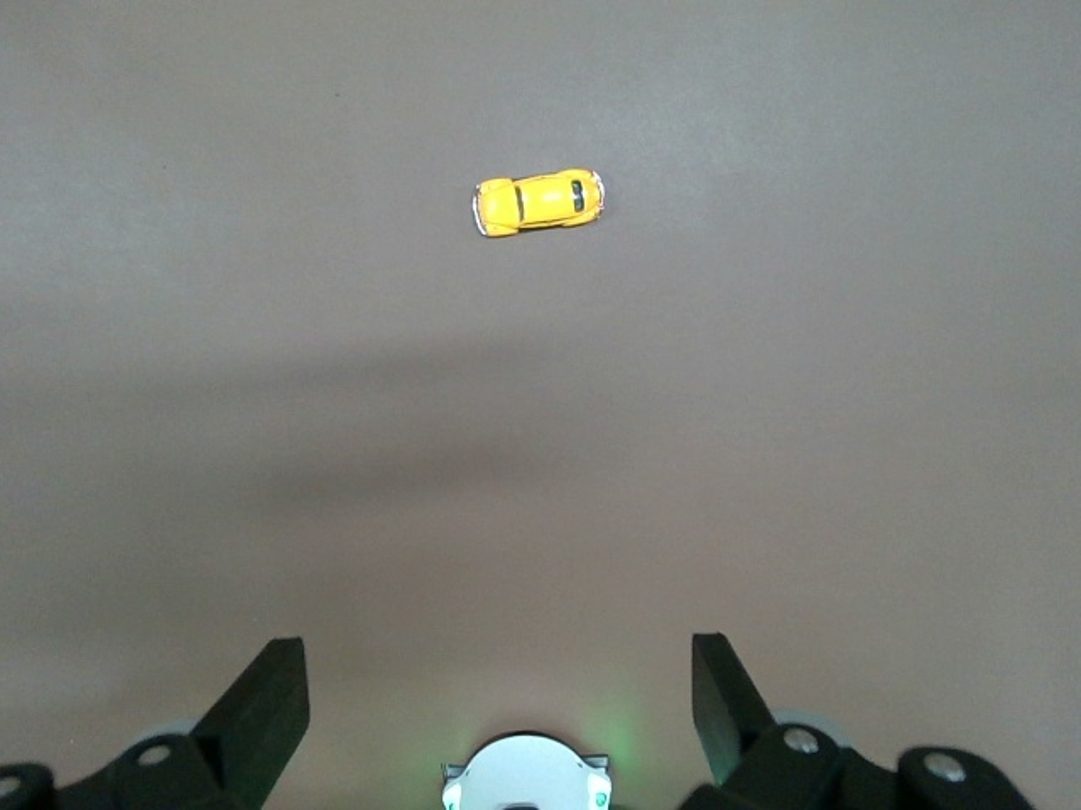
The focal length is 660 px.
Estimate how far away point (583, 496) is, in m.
0.65
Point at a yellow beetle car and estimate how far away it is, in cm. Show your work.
Location: (564, 198)
Edges: (473, 210), (604, 194)
Apparent size = √((604 - 473)² + (210 - 194)²) = 132 px
True size ≈ 11.6 cm
Depth = focal length · true size / apparent size = 660 · 11.6 / 132 = 58.0 cm
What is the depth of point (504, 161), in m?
0.58
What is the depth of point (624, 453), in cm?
64.2
